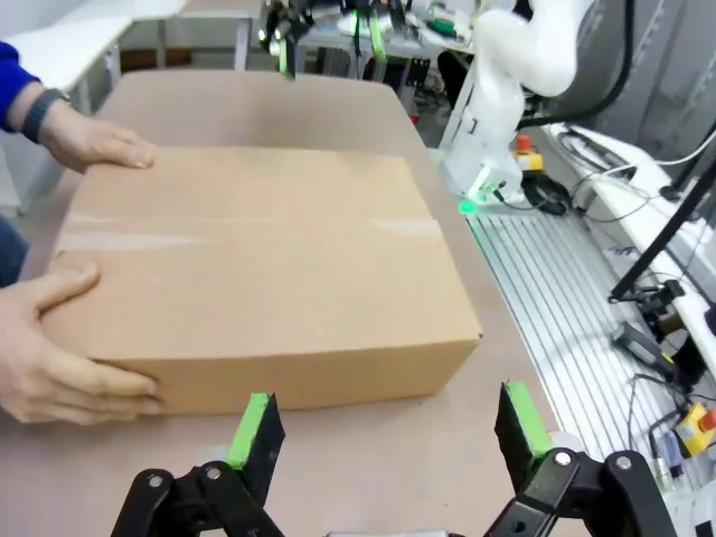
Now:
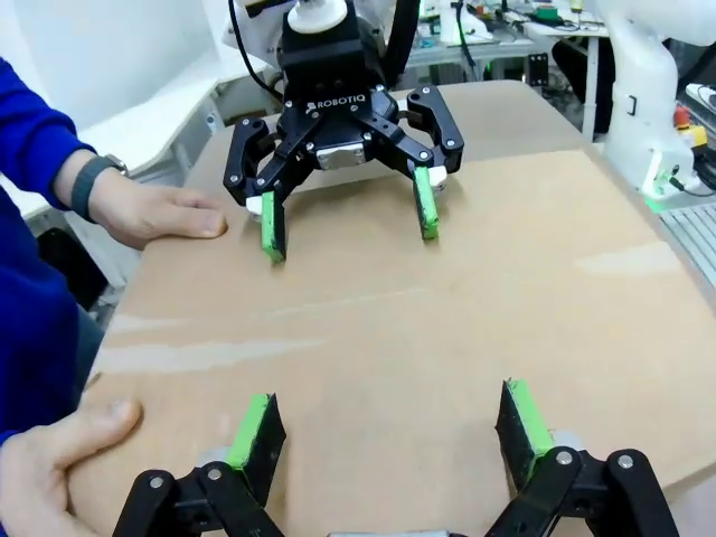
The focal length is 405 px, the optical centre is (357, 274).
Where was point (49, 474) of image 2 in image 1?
[31, 312]
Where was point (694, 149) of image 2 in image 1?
[526, 171]
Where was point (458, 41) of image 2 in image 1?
[352, 32]
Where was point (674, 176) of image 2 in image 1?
[498, 189]
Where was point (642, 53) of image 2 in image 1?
[495, 88]
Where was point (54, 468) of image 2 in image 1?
[35, 308]
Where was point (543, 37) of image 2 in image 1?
[432, 45]
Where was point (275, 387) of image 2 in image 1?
[186, 263]
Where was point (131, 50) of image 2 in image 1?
out of view
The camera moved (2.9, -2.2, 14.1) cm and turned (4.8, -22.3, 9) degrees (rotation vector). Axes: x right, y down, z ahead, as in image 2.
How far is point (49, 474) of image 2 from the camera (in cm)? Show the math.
Match in image 1: (31, 312)
Lens distortion: too large to triangulate
Estimated depth ≈ 13.8 cm
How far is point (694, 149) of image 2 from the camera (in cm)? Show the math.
Match in image 1: (526, 171)
Lens distortion: too large to triangulate
Estimated depth ≈ 55.0 cm
